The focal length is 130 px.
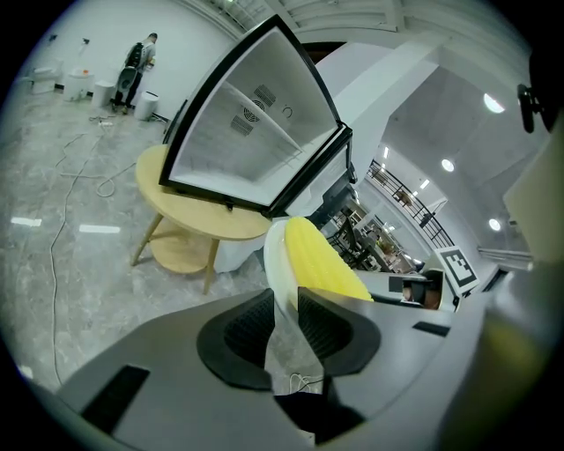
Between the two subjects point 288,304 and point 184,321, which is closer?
point 184,321

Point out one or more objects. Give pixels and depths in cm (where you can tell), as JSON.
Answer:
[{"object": "corn", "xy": [322, 261], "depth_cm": 12.7}, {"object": "person", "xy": [140, 67]}]

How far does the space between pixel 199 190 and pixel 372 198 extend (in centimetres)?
642.0

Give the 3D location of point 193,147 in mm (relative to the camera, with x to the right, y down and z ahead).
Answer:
(-324, -283, 388)

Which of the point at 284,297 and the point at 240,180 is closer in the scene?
the point at 284,297

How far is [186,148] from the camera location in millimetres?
374

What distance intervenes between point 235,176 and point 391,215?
645.2 centimetres

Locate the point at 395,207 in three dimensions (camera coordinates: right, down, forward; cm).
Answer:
(485.1, -78.2, 471.1)

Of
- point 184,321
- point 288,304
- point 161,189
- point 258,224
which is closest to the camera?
point 184,321

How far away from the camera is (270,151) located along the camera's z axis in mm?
570

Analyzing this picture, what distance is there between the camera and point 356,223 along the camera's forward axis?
5029mm

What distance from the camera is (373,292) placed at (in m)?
0.117

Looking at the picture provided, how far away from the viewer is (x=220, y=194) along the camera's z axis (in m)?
0.386

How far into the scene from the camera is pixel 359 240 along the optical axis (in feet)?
8.453

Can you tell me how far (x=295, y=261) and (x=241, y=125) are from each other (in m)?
0.540

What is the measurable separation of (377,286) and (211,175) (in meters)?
0.492

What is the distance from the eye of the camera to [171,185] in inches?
10.68

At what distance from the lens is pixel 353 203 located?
203.55 inches
